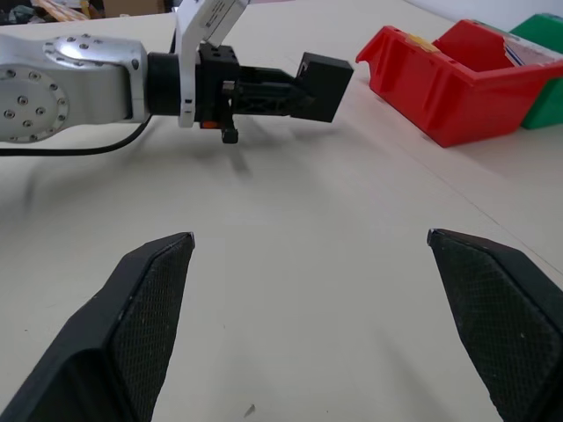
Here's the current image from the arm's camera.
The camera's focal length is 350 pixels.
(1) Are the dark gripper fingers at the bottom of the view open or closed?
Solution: Open
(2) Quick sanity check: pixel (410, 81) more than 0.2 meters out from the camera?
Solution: Yep
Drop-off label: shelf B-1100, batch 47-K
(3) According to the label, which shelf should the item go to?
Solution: Shelf B-1100
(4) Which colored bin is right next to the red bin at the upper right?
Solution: A green bin is next to the red bin.
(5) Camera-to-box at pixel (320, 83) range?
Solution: By my estimate, the box at pixel (320, 83) is 0.301 meters from the camera.
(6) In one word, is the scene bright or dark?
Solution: Bright
